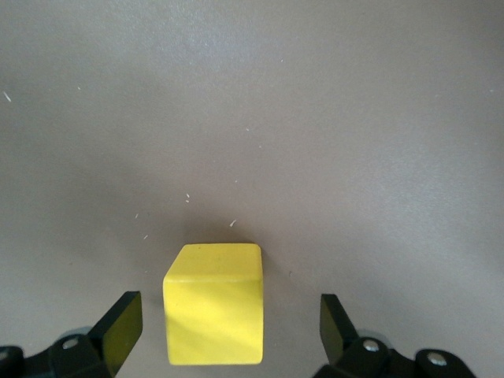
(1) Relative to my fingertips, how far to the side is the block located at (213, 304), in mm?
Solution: left: 9 millimeters
